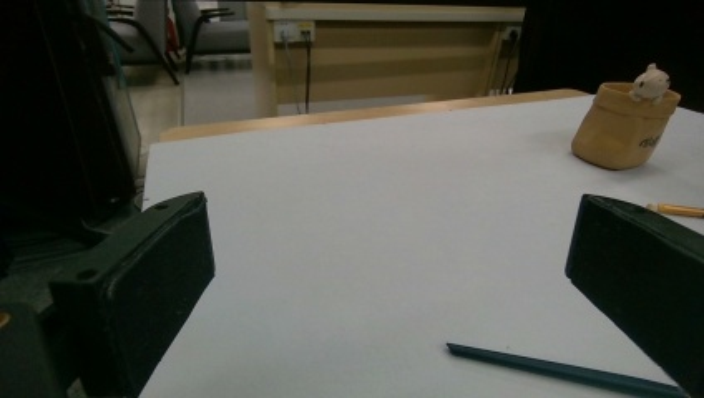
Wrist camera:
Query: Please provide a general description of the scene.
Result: The two dark jaws of a gripper extend over a table with a white surface. A dark stick-like object lies in the foreground, while a tan container with a small pale animal figure at its rim stands towards the right, near a thin yellowish object. Grey chairs and a wooden furnishing with electrical outlets are visible in the background.
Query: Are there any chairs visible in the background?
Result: Yes, there are chairs visible in the background.
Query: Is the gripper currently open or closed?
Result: It is open.
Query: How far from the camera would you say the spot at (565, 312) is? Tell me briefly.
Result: Its depth is about 21.5 centimetres.
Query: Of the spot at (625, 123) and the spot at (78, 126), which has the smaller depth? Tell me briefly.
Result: The spot at (625, 123), it seems.
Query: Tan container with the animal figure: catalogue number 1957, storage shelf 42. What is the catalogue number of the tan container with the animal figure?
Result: The catalogue number of the tan container is 1957.
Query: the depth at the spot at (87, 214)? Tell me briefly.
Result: About 124.9 centimetres from the camera.
